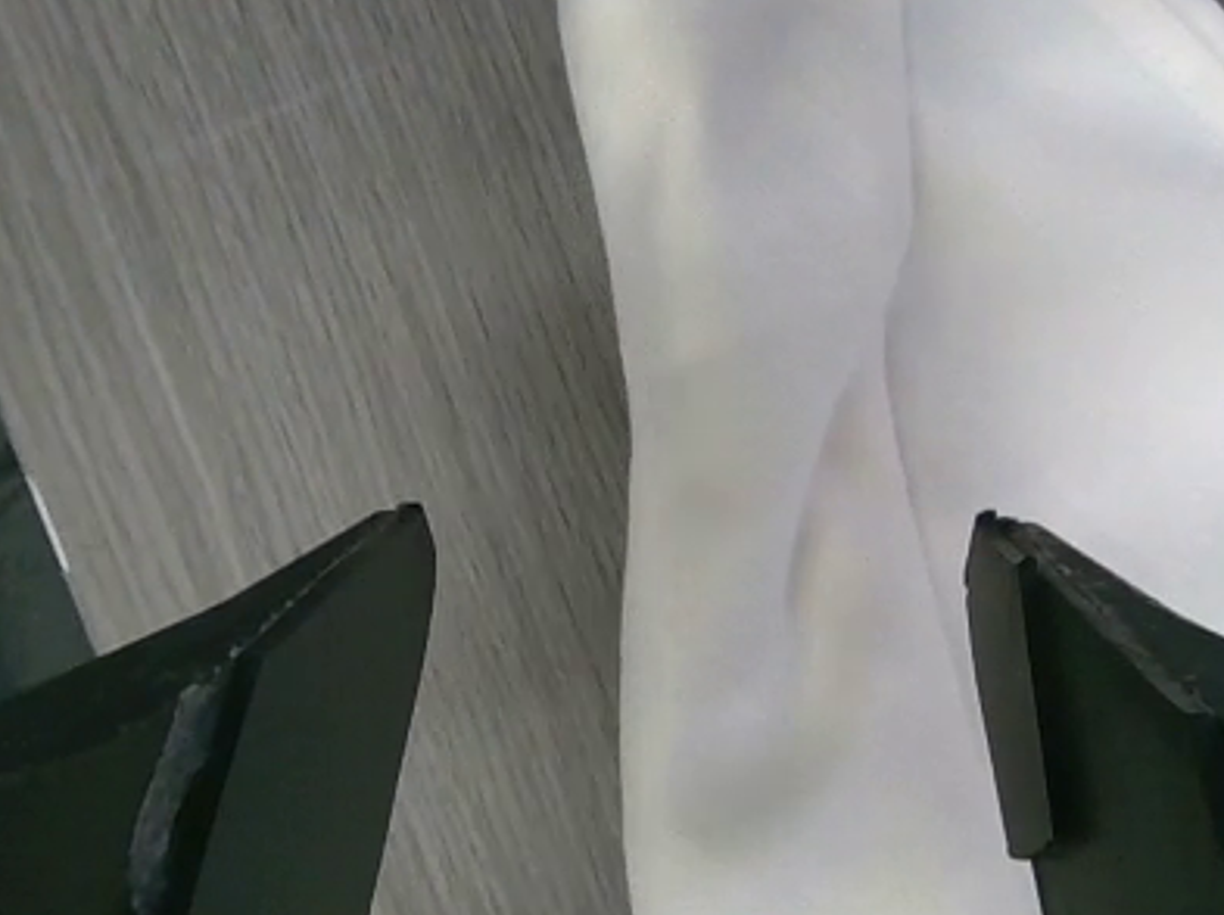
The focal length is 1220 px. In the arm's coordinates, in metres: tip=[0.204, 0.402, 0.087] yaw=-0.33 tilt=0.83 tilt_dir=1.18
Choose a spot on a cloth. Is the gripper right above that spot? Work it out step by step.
Cloth: pixel (979, 228)
Spot straight below the gripper: (685, 496)
Gap right in the picture ≈ 0.052 m
Gap up in the picture ≈ 0.046 m
Picture right, in the arm's axes = (cos(yaw), sin(yaw)) = (cos(-0.33), sin(-0.33)) = (0.946, -0.324)
Picture up, in the arm's axes = (-sin(yaw), cos(yaw)) = (0.324, 0.946)
Move = gap right × picture right + gap up × picture up = 0.052 × (0.946, -0.324) + 0.046 × (0.324, 0.946) = (0.064, 0.027) m
New position = tip + move = (0.204, 0.402) + (0.064, 0.027) = (0.268, 0.429) m
Length of the move = √(0.064² + 0.027²) = 0.069 m
Lined up (within 0.02 m)? 0.069 ≥ 0.02, so no
